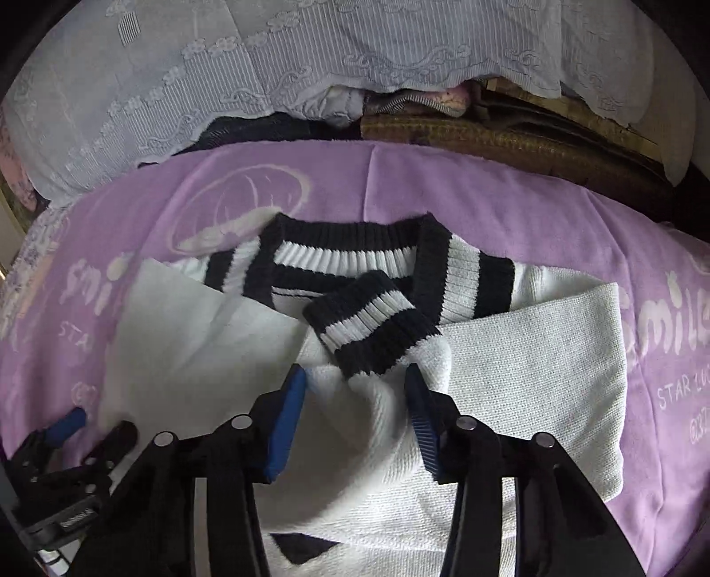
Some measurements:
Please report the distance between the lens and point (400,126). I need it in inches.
13.2 in
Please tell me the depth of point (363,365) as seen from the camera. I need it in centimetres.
13.5 cm
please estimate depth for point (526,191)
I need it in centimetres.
20.6 cm
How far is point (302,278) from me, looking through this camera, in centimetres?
18.9 cm
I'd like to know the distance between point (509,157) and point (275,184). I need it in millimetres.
350 mm
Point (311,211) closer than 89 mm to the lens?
no
